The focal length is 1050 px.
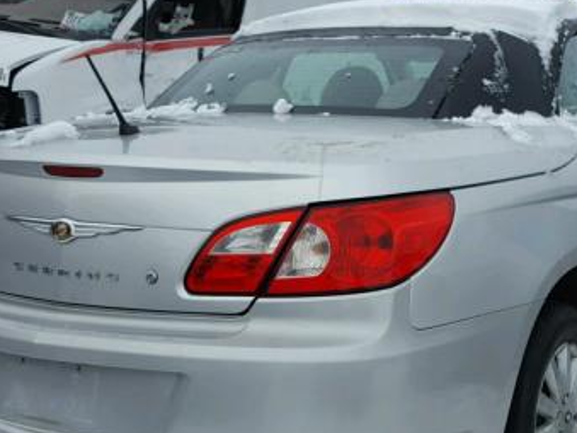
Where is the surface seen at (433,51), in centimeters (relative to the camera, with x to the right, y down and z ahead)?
(49, -56, 358)

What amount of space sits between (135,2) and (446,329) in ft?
16.4

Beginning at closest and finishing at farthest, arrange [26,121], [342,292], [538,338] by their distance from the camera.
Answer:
[342,292], [538,338], [26,121]

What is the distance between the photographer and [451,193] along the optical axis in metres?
2.66

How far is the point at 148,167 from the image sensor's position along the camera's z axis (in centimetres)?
266

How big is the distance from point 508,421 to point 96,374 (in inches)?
45.0

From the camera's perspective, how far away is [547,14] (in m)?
3.71

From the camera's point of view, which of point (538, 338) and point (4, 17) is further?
point (4, 17)

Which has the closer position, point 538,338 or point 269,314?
point 269,314

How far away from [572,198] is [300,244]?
105cm

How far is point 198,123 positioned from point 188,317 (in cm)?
96

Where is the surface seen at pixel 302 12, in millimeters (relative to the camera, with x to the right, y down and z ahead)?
(59, -852, 4444)

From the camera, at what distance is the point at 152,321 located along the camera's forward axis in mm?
2574

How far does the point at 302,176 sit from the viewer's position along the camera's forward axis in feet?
8.33

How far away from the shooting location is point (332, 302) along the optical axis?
2468 mm

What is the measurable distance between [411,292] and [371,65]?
135cm

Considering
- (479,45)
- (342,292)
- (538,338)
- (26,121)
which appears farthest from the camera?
(26,121)

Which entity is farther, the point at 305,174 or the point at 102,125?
the point at 102,125

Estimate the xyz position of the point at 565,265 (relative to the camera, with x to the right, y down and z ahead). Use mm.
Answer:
(813, 142, 3032)

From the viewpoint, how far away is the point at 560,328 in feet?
10.0

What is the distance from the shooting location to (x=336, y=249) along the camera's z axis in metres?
2.49

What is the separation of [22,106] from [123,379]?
12.9 ft

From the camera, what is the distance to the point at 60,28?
22.6 ft
